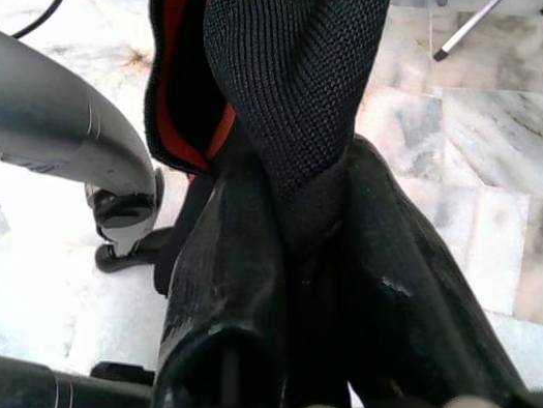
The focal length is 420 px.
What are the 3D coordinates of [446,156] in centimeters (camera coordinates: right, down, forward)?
(42.9, -11.6, 103.2)

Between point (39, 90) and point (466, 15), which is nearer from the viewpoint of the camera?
point (39, 90)

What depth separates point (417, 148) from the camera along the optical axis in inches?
40.84

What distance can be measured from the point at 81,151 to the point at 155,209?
0.203 metres

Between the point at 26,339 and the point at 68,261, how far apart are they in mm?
161

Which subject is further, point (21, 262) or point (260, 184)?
point (21, 262)

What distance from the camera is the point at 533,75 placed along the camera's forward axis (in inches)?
45.81

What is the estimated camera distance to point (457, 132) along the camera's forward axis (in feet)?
3.494

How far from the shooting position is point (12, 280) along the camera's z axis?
2.730 ft

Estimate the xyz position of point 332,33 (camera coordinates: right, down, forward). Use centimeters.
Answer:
(0.9, -2.5, 6.1)

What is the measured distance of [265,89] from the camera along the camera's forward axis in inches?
2.44

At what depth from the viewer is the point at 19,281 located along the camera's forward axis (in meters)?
0.832

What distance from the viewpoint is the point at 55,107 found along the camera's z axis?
334 mm

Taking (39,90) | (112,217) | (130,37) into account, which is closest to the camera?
(39,90)

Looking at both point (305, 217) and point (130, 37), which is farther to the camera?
point (130, 37)

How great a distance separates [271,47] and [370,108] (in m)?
1.075

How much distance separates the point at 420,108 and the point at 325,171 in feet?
3.675

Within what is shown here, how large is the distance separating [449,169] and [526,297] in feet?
1.068

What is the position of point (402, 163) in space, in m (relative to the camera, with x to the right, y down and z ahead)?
(0.318, -0.100, 1.019)

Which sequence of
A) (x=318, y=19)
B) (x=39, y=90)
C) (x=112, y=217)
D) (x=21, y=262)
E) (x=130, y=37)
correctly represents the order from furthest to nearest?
(x=130, y=37)
(x=21, y=262)
(x=112, y=217)
(x=39, y=90)
(x=318, y=19)

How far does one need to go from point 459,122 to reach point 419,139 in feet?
0.416

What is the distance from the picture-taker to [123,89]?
1.028 metres

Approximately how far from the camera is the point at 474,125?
1.076 metres
